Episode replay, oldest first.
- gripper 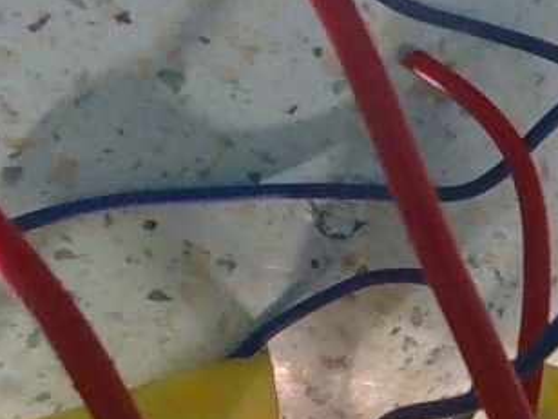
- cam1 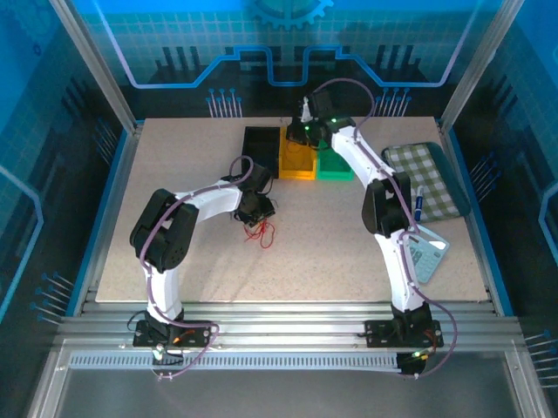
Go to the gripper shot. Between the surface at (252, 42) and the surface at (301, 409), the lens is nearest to the surface at (252, 42).
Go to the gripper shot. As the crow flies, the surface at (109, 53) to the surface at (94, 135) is 0.9 cm.
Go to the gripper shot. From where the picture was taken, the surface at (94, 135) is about 7.8 cm away.
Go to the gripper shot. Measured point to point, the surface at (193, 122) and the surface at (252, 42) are 1.1 cm apart.
